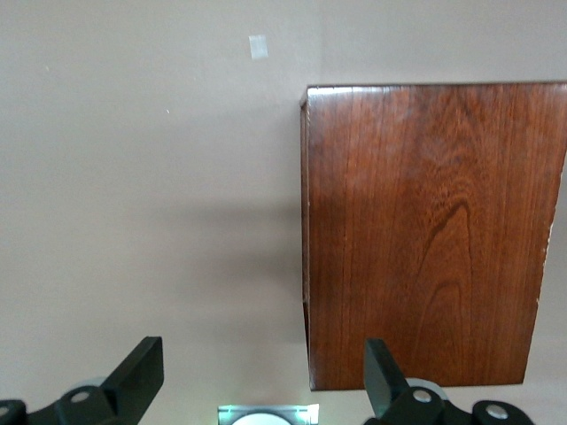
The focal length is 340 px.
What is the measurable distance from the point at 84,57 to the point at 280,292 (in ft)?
1.56

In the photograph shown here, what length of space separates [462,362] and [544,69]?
44.6cm

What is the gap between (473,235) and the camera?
1.166 feet

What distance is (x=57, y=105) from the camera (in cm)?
51.8

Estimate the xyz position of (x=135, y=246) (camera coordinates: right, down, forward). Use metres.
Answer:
(-0.253, 0.051, 0.577)

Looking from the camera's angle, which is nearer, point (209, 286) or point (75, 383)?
point (209, 286)

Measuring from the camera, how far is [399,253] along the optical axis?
35.9 cm

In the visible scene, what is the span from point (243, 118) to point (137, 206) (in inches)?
8.85

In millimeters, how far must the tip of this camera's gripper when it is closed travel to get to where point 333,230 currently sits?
201

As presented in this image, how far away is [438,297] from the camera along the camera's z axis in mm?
373

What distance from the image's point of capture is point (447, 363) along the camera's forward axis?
39.6cm

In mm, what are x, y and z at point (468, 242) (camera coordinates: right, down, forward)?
(190, 27, 357)

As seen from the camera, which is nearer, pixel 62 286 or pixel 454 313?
pixel 454 313

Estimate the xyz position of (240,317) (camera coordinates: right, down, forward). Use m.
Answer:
(-0.082, 0.181, 0.614)

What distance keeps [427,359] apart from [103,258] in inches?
20.47

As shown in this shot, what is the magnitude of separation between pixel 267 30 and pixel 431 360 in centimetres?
48.9

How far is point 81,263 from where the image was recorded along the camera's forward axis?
585 millimetres

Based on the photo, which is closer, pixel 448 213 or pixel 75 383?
pixel 448 213

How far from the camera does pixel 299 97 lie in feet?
1.70

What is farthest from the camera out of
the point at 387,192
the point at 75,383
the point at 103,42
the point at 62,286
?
the point at 75,383

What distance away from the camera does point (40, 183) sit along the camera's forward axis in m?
0.55

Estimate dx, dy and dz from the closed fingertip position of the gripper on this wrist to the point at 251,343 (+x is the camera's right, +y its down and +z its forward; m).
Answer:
(-0.054, 0.172, 0.464)

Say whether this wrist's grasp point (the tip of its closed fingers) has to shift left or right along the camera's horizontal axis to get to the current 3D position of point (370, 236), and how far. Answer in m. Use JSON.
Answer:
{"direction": "right", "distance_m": 0.097}

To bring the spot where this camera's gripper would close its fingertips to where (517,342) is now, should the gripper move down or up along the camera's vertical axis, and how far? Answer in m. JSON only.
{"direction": "down", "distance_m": 0.082}

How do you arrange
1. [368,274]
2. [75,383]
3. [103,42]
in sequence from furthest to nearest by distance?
[75,383] → [103,42] → [368,274]

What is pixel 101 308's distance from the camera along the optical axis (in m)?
0.61

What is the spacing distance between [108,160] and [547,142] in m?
0.57
